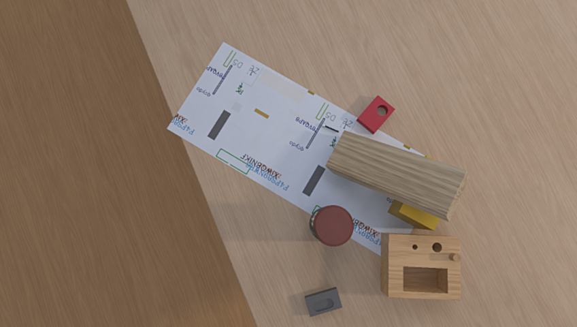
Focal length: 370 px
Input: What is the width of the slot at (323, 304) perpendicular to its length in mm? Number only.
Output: 17
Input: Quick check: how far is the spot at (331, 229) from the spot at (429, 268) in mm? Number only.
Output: 238
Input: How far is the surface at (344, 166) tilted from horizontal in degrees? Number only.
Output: 31
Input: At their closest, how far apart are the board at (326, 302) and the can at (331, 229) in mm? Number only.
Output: 85
